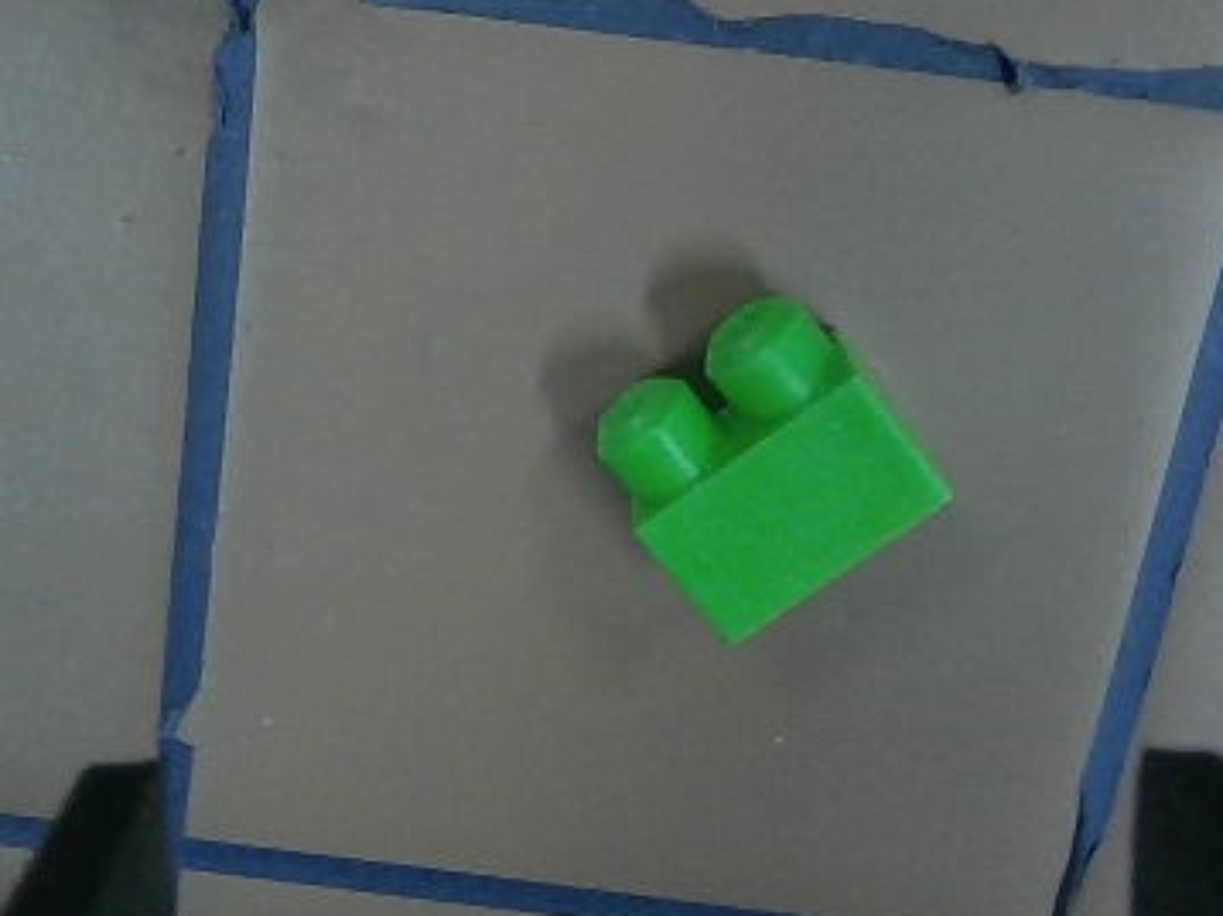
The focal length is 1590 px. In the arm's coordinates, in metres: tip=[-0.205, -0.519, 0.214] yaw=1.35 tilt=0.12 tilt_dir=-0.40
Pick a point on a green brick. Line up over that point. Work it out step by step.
Green brick: pixel (770, 476)
Spot straight below the gripper: (601, 267)
Error right in the picture ~ 0.036 m
Error up in the picture ~ -0.042 m
Picture right, in the arm's axes = (cos(yaw), sin(yaw)) = (cos(1.35), sin(1.35)) = (0.219, 0.976)
Picture up, in the arm's axes = (-sin(yaw), cos(yaw)) = (-0.976, 0.219)
Move = error right * picture right + error up * picture up = 0.036 * (0.219, 0.976) + (-0.042) * (-0.976, 0.219) = (0.049, 0.026) m
New position = tip + move = (-0.205, -0.519) + (0.049, 0.026) = (-0.156, -0.493) m
Distance to move = sqrt(0.049**2 + 0.026**2) = 0.055 m
Already lined up (within 0.02 m)? 0.055 >= 0.02, so no
